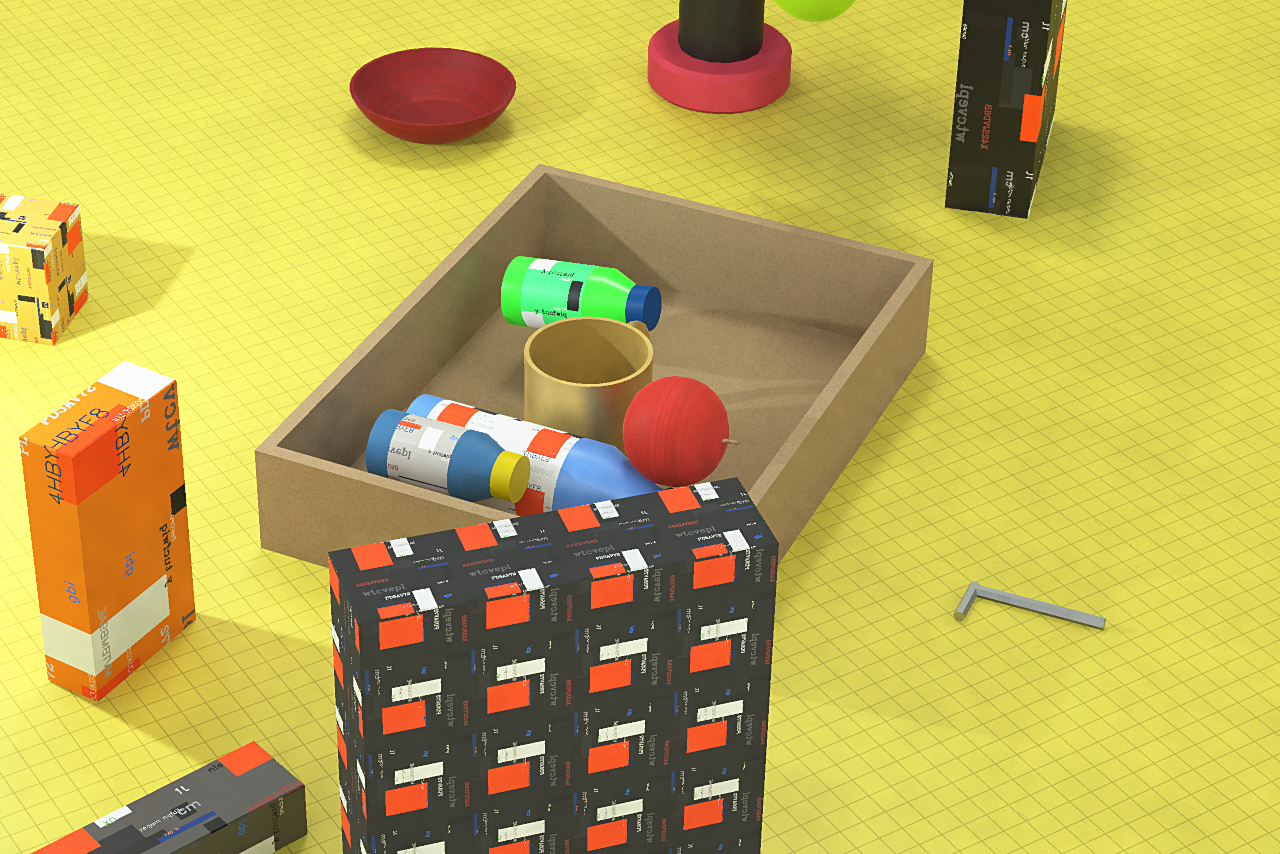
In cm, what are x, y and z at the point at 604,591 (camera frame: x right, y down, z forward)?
(-1.7, 7.7, 136.8)

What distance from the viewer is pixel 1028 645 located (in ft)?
5.837

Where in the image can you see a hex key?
[1024,605]

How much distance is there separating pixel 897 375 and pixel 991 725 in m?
0.349

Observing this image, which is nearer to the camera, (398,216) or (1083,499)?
(1083,499)

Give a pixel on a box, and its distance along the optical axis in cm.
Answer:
(109, 528), 167.0 cm

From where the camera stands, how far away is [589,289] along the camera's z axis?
6.403 ft

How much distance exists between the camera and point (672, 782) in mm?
1451

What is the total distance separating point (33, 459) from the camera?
1.635 metres

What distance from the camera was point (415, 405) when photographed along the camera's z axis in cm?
186.5

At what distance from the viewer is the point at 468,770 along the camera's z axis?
140.2 cm

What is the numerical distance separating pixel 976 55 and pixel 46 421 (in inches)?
31.71

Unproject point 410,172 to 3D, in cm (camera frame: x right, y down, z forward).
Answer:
(-17.5, -19.5, 224.1)

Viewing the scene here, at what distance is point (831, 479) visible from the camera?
190.5 cm

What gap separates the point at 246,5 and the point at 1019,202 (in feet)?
2.293

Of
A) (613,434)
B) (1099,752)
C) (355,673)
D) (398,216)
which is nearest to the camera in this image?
(355,673)

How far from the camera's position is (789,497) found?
182.6 centimetres

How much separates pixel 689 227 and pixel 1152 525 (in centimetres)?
40.2

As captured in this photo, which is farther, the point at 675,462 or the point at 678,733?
the point at 675,462
